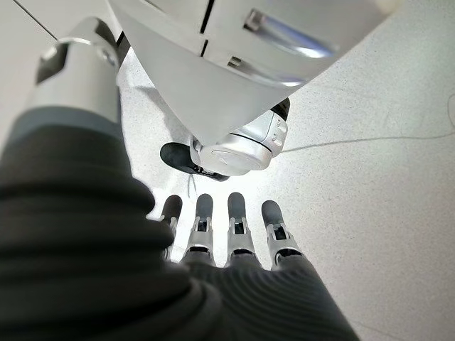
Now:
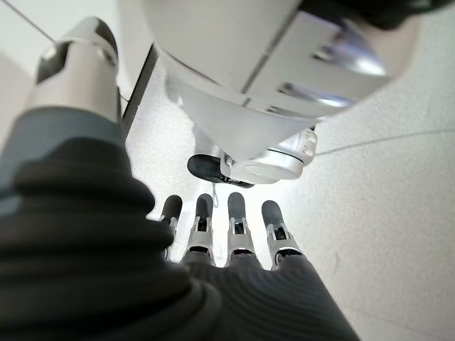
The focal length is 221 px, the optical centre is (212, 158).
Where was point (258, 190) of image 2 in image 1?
[231, 184]
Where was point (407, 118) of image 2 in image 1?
[376, 125]
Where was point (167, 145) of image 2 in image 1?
[139, 130]
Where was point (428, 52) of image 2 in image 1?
[401, 64]
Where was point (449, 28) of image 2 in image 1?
[423, 42]
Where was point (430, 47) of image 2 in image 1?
[403, 58]
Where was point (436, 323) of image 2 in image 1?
[388, 322]
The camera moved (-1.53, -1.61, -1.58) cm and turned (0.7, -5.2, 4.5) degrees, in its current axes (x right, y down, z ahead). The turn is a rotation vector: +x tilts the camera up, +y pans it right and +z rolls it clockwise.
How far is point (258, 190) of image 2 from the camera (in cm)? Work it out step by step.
Match in image 1: (231, 184)
Lens distortion: small
Without the rotation = (231, 184) rotated by (-0.7, 5.2, -4.5) degrees = (254, 185)
Parallax in y = 185 - 190 = -5 px, too small to triangulate
Estimated depth ≈ 59.4 cm
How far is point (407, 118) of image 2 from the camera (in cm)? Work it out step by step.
Match in image 1: (376, 125)
Lens distortion: too large to triangulate
Estimated depth ≈ 59.7 cm
